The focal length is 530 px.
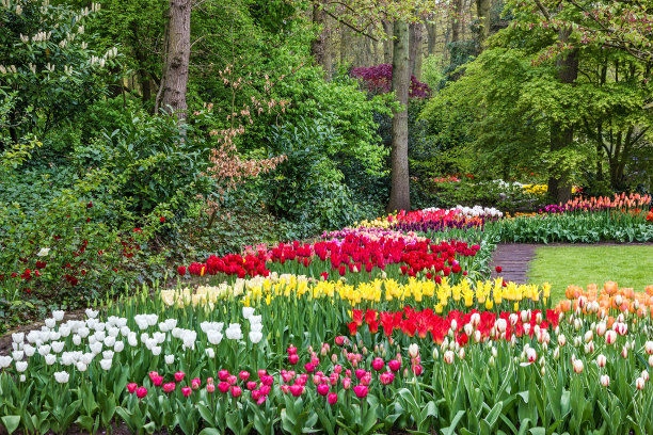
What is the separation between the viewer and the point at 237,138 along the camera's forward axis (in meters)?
11.1

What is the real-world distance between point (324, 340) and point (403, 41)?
42.2 feet

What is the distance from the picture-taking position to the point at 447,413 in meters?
2.51

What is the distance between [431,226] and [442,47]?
41.2 metres

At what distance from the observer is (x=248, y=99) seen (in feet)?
39.9

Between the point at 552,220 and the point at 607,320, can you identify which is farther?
the point at 552,220

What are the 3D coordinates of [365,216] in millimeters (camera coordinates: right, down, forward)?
(1038, -14, 14203)

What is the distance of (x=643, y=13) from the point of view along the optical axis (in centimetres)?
906

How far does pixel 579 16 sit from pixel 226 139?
8399 mm

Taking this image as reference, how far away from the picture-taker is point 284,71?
12203 mm

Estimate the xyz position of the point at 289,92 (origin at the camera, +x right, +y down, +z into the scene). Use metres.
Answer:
(-0.87, -2.97, 12.62)

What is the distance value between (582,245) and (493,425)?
8.39 meters

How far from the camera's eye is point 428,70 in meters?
34.8

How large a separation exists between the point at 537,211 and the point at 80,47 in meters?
11.4

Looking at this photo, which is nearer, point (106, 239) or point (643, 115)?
point (106, 239)

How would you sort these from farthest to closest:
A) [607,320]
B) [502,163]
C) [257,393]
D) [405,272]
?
[502,163] > [405,272] > [607,320] > [257,393]

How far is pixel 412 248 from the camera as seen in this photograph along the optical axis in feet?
20.8

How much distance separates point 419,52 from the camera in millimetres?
32250

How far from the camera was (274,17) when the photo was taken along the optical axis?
13.7m

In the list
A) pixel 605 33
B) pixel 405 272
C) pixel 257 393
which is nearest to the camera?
pixel 257 393

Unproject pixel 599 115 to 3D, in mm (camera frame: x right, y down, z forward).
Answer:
(6233, -2330, 12188)

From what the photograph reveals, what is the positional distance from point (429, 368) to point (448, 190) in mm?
14269

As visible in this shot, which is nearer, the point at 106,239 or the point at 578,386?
the point at 578,386
